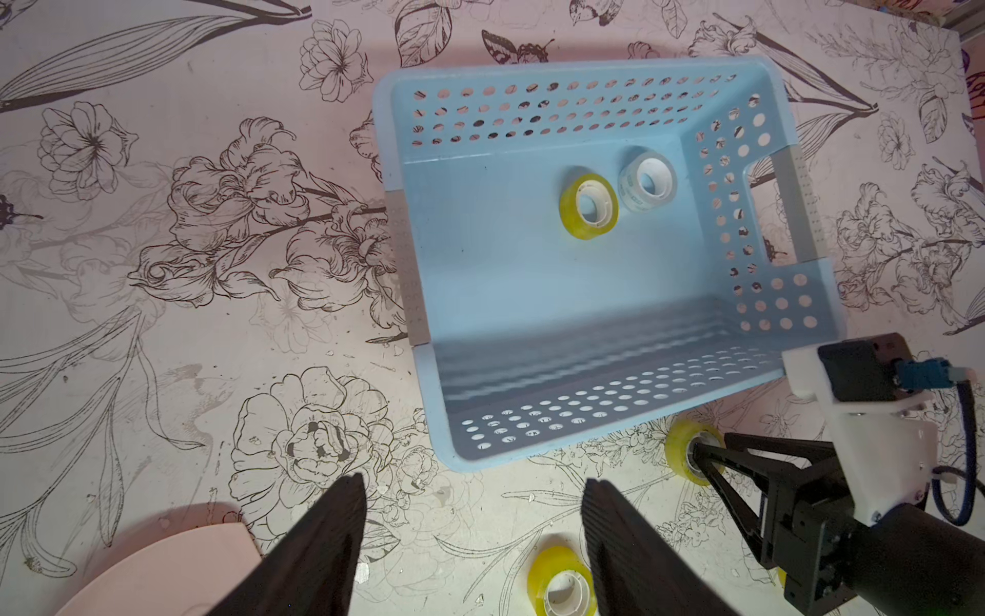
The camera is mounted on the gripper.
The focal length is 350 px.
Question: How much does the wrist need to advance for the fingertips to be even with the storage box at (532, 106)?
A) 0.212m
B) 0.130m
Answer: A)

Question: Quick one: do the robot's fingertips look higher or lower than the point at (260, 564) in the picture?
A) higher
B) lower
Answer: A)

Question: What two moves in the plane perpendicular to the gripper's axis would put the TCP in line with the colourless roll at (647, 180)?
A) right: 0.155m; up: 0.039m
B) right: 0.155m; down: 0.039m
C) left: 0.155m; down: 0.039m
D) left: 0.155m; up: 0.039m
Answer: A)

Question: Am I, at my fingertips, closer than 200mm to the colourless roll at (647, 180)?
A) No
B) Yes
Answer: A)

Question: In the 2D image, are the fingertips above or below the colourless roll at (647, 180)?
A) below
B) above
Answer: A)

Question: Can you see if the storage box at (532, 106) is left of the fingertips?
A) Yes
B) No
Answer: B)

